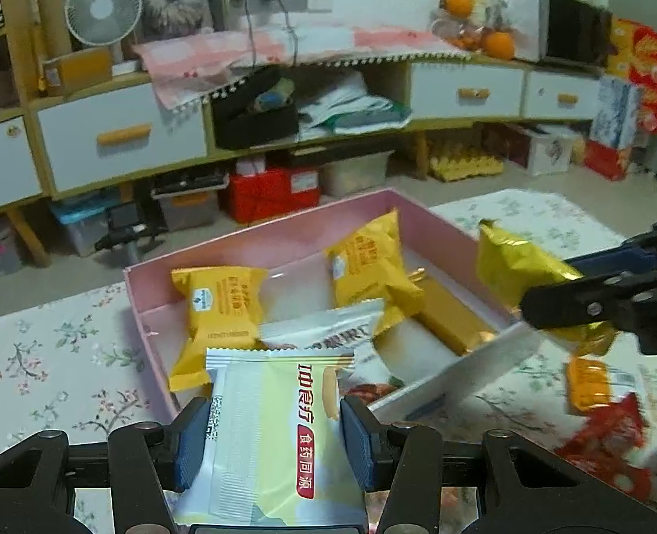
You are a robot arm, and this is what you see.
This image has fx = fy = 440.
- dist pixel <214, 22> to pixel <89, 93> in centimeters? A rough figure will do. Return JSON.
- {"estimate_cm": 44}
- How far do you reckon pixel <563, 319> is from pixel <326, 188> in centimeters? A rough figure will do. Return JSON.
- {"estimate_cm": 109}
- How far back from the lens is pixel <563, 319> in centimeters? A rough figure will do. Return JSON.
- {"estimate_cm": 16}
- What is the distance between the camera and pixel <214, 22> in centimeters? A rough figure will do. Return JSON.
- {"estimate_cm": 104}
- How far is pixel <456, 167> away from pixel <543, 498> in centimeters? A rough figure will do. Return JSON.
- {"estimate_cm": 142}
